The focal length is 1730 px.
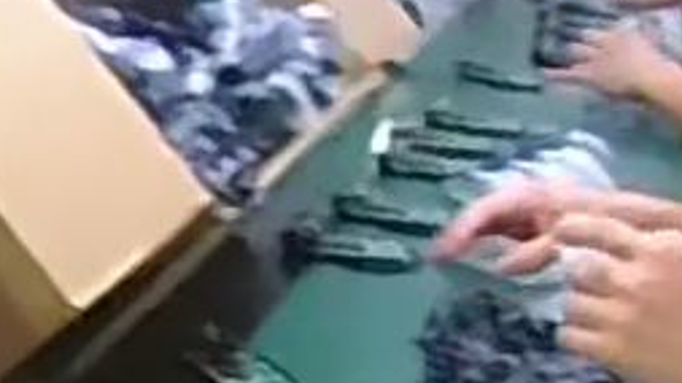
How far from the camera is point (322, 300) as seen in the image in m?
1.431

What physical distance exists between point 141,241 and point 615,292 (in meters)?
0.321

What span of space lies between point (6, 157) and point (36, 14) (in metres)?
0.149

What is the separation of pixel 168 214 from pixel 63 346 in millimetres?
144

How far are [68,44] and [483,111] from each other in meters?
1.436

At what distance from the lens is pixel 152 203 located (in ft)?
3.283

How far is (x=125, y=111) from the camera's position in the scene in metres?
1.040

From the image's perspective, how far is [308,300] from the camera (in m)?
1.434

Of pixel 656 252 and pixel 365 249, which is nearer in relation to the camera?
pixel 656 252

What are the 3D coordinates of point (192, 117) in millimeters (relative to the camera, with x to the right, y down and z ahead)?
(-105, -53, 1225)

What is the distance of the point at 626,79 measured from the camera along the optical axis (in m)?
2.544

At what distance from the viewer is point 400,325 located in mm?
1379

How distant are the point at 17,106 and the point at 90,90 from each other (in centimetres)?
7.8

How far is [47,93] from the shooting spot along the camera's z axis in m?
0.995

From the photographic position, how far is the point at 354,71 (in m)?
1.574

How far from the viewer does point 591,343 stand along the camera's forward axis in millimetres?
1127

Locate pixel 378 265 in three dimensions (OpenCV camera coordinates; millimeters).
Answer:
(34, 67, 1563)

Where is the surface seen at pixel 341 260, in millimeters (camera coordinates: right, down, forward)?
(0, 62, 1566)

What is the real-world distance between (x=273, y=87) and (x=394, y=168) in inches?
24.13
